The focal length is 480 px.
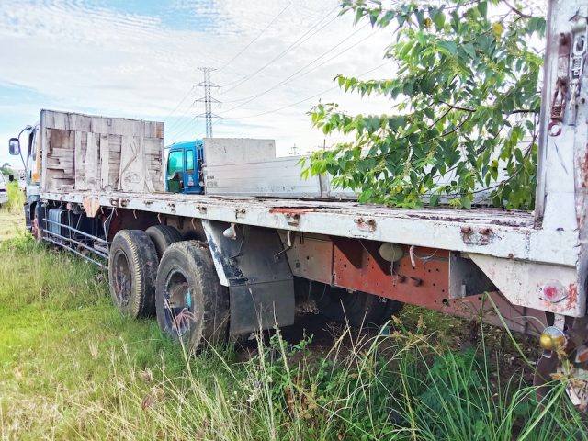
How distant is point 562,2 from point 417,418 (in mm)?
1885

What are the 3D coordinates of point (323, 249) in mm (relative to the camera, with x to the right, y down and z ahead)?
(187, 181, 2986)

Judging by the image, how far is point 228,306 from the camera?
3.49 meters

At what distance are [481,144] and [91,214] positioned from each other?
463 centimetres

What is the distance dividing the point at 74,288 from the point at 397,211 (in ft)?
15.3

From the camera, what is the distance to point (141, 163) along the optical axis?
884 cm

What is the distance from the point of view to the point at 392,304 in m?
4.37

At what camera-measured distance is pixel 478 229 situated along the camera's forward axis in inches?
68.4

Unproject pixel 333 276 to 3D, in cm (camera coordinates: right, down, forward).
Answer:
(24, 34, 291)

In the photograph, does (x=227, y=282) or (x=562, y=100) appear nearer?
(x=562, y=100)

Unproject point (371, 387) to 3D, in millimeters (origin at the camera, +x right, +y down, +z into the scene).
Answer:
(435, 934, 2670)

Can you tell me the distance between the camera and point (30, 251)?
857 cm

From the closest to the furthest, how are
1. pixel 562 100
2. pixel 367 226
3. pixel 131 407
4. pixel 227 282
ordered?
pixel 562 100 < pixel 367 226 < pixel 131 407 < pixel 227 282

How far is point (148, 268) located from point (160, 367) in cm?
149

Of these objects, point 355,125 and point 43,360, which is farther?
point 43,360

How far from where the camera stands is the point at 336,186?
3.51 meters

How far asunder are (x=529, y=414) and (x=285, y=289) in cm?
175

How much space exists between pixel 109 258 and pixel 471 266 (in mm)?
4295

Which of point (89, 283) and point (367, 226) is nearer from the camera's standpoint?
point (367, 226)

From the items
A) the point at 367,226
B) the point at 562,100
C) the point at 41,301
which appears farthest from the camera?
the point at 41,301

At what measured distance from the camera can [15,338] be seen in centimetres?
427

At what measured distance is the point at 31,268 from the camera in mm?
6738

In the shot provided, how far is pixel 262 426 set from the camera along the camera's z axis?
2383 mm
